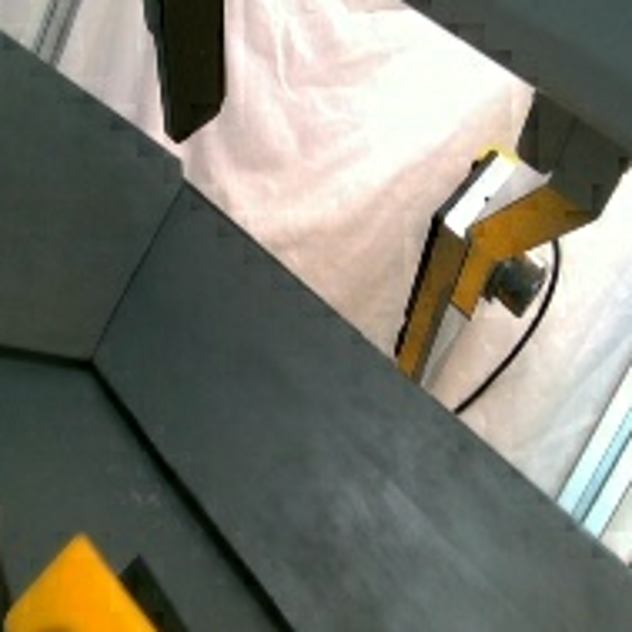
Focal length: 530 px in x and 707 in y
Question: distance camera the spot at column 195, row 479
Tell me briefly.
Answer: Approximately 402 millimetres.

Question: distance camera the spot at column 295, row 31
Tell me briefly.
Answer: Approximately 686 millimetres.

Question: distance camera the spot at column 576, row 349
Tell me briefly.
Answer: Approximately 519 millimetres.

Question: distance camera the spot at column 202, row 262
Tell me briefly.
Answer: Approximately 539 millimetres.

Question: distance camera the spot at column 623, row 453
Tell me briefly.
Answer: Approximately 476 millimetres.

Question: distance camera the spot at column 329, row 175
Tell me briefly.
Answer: Approximately 624 millimetres.

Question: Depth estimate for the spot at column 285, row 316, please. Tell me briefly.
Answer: It's about 508 millimetres away.

